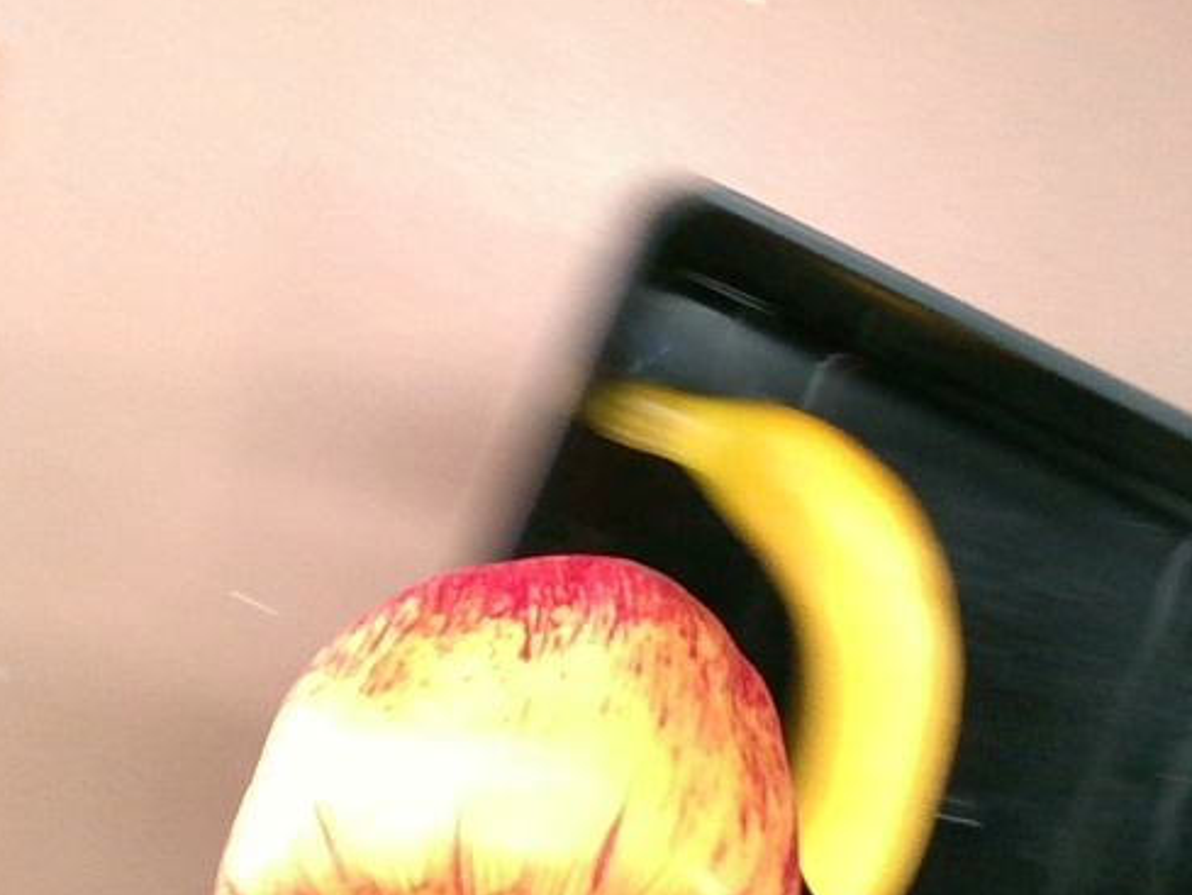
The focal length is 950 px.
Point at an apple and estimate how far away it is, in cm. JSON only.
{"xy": [515, 854], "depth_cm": 8.7}
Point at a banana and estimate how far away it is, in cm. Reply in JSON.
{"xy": [834, 525], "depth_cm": 23.8}
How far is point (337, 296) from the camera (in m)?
0.268
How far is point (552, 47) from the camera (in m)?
0.253
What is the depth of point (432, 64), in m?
0.255
